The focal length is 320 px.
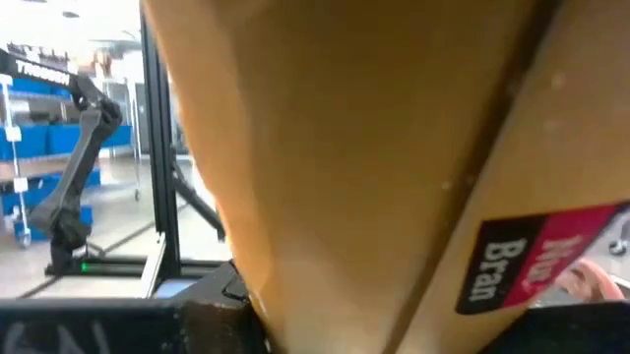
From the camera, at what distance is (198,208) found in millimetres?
658

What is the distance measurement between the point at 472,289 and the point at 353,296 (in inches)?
0.80

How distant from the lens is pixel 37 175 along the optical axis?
314.0cm

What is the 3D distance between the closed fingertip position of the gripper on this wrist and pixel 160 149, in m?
0.622

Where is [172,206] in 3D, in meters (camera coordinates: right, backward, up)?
(-0.301, -0.661, -0.060)

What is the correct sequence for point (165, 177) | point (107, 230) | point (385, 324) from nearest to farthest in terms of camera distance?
point (385, 324), point (165, 177), point (107, 230)

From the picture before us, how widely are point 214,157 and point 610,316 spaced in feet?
0.178

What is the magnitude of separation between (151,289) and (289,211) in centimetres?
69.1

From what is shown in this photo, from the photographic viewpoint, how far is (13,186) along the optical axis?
9.349 feet

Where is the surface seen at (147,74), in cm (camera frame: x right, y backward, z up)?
(-32.6, -60.6, 20.1)

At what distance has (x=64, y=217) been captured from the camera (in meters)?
0.666

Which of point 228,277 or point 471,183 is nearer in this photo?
point 471,183

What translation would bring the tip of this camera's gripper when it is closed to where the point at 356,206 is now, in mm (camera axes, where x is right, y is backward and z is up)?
(-5, 63, 15)

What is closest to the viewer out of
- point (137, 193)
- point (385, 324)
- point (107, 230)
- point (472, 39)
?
point (472, 39)

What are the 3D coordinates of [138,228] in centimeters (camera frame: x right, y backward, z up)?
(-192.4, -339.9, -54.5)

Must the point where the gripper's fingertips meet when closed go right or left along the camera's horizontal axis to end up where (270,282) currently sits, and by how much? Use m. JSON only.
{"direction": "left", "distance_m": 0.019}

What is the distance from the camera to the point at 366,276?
0.053 metres

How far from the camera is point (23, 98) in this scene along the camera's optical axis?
9.953 feet

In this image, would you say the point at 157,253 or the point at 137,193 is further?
the point at 137,193

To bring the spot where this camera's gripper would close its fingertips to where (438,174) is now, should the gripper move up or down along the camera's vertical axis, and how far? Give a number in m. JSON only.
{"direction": "up", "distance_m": 0.019}

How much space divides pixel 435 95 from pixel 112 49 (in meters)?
4.744

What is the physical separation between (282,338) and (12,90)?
13.361ft

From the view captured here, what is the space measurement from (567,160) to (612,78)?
0.011m

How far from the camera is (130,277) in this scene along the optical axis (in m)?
0.698

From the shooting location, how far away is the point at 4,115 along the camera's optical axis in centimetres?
278.7

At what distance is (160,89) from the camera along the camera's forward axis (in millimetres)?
612
